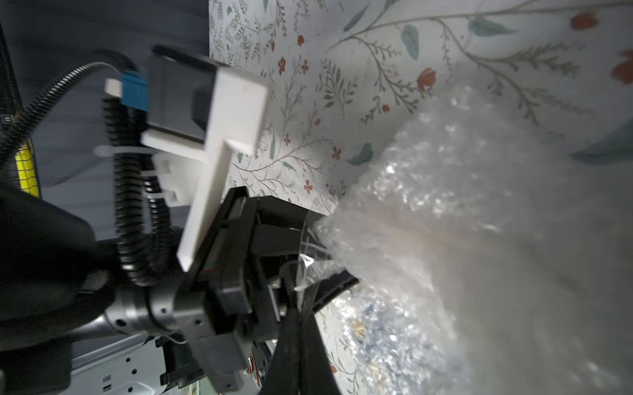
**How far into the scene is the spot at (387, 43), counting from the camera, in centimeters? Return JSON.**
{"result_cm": 16.4}

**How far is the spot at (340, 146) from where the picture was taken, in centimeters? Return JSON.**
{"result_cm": 20.9}

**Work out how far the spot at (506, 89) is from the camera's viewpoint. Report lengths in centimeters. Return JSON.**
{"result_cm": 11.9}

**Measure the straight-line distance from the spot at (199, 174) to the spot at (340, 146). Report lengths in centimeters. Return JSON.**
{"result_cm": 13.2}

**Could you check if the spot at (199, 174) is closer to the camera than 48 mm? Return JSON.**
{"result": false}

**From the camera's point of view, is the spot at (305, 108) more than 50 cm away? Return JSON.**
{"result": false}

